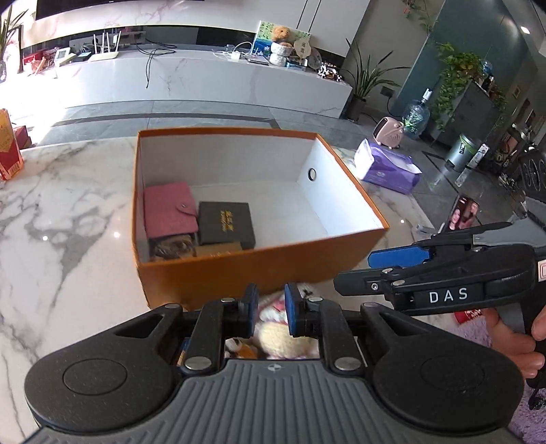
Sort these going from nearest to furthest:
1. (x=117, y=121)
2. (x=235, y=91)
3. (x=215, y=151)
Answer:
(x=215, y=151) → (x=117, y=121) → (x=235, y=91)

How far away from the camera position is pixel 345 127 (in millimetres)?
1554

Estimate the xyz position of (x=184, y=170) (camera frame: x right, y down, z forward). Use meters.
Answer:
(-0.125, -0.085, 0.340)

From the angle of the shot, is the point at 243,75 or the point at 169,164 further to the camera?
the point at 243,75

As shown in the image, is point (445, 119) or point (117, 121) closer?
point (117, 121)

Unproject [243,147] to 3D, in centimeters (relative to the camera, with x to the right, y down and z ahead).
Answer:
(-4.1, -11.7, 34.4)

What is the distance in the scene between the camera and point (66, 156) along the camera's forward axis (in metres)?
0.337

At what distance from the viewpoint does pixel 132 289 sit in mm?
250

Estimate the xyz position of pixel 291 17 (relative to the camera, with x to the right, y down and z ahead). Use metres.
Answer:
(0.117, -1.278, 1.123)

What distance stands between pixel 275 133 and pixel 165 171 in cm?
16.4

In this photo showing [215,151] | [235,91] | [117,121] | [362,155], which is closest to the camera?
[215,151]

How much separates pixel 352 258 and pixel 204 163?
0.236m

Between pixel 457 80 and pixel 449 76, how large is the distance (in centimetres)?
7.9

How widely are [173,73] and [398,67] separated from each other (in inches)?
62.93

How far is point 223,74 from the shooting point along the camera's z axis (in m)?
1.199

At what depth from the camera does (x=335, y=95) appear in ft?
4.710

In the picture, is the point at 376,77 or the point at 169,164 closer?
the point at 169,164

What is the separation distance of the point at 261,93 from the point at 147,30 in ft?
2.839

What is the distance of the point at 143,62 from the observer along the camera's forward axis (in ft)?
3.322

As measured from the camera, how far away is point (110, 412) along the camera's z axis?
3.6 cm

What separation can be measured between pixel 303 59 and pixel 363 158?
1168 millimetres

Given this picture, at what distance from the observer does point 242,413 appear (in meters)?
0.044

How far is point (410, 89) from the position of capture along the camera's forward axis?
5.383 feet
